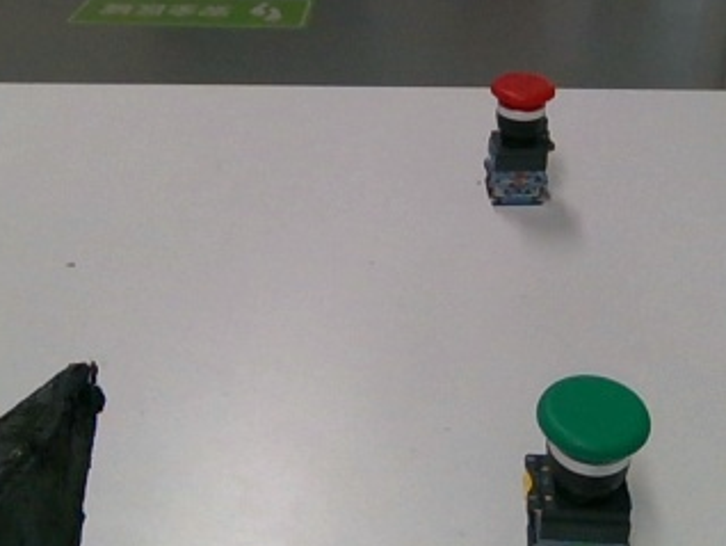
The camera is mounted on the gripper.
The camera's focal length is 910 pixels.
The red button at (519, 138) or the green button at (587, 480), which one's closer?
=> The green button.
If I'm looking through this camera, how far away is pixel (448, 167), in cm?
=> 59.1 centimeters.
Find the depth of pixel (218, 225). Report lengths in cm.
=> 54.4 centimeters.
